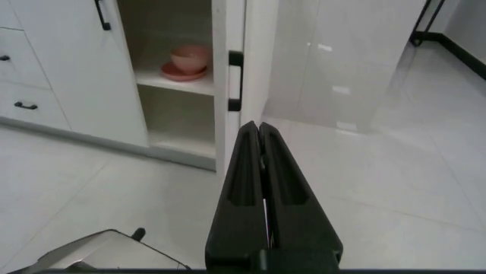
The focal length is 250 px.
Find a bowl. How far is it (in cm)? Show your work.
Position in the image: (186, 61)
Edges: (171, 59), (207, 59)
Apparent span = 207 - 171 = 36 px
Real span ≈ 12.5 cm
Depth = focal length × real span / apparent span = 250 × 12.5 / 36 = 86.8 cm
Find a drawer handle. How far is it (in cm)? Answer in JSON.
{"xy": [19, 105], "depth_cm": 106.2}
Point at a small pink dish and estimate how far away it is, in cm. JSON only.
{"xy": [172, 73], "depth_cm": 87.8}
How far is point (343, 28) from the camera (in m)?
1.151
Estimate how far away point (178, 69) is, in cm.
90.1
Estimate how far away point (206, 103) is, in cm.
123.7
